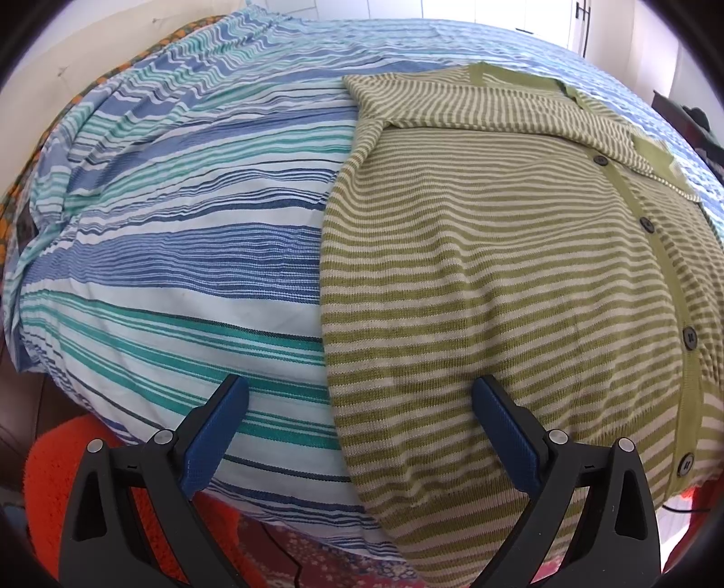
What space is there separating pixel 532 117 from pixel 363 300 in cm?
25.6

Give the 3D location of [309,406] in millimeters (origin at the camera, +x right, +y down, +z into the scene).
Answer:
(-19, 41, 100)

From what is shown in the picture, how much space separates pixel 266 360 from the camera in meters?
0.11

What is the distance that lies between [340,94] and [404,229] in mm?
247

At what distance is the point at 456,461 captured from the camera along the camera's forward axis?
82 mm

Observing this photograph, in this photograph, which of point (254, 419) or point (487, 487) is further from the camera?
point (254, 419)

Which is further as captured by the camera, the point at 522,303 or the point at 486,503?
the point at 522,303

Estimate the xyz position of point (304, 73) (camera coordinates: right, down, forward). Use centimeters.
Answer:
(-8.9, -37.2, 34.3)

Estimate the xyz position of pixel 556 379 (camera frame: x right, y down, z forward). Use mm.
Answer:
(76, 31, 84)

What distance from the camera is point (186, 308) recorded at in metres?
0.12

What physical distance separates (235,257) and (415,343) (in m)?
0.10

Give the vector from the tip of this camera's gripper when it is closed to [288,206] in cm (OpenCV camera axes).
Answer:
(-4.1, -8.9, 2.3)

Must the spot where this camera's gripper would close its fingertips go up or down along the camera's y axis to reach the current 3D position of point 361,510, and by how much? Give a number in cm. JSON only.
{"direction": "down", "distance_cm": 5.0}

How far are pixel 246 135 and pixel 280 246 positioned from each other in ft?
0.62

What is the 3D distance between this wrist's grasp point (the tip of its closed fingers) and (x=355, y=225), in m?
0.07

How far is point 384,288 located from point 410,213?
0.05 m

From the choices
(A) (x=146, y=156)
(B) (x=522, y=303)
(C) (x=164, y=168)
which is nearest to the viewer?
(B) (x=522, y=303)

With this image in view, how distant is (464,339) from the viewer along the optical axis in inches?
3.83

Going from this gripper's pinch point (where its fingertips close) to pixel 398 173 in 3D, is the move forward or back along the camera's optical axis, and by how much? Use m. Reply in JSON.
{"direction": "forward", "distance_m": 0.024}

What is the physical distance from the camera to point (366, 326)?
10.5cm

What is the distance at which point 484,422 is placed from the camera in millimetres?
82

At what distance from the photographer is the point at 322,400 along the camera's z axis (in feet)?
0.33

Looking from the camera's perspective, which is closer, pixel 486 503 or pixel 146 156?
pixel 486 503

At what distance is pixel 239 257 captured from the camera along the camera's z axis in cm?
13.6

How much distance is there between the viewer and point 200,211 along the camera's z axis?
0.17 m

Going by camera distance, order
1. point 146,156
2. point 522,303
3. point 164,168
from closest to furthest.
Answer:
point 522,303
point 164,168
point 146,156

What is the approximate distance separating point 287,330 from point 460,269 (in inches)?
3.00
